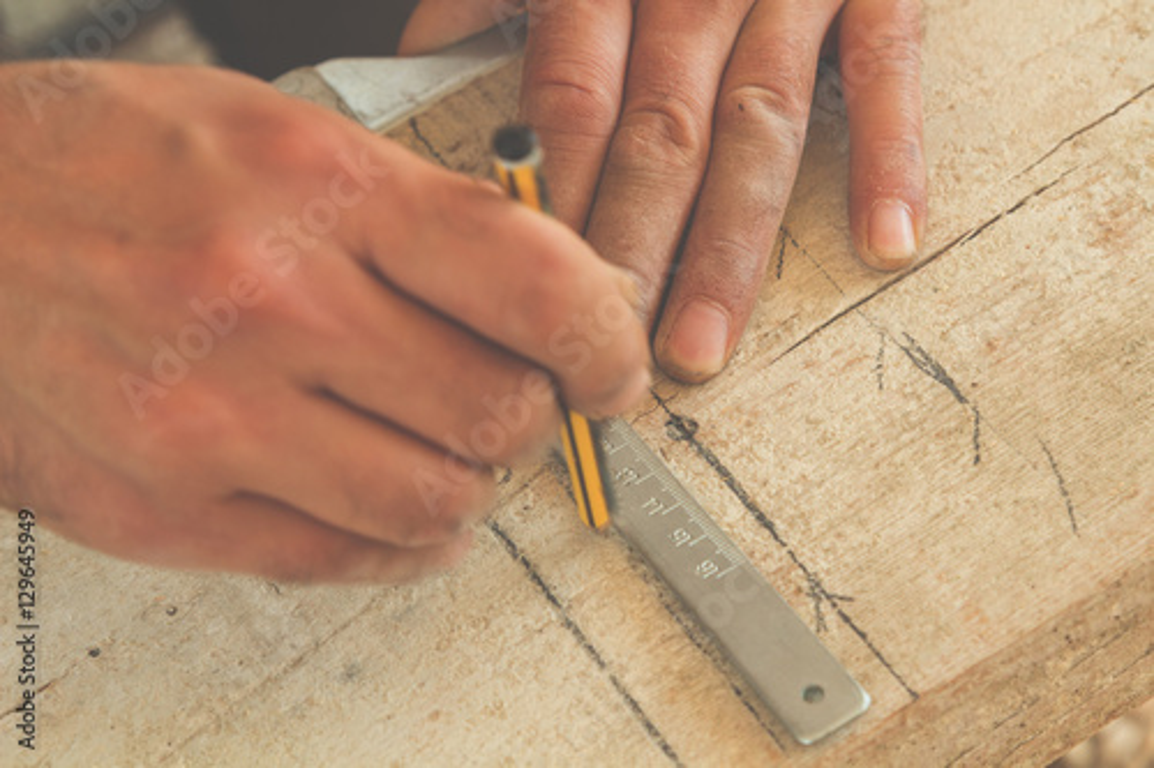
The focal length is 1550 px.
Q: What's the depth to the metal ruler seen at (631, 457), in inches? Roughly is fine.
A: 16 inches
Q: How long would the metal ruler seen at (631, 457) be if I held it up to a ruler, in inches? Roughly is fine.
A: 8 inches
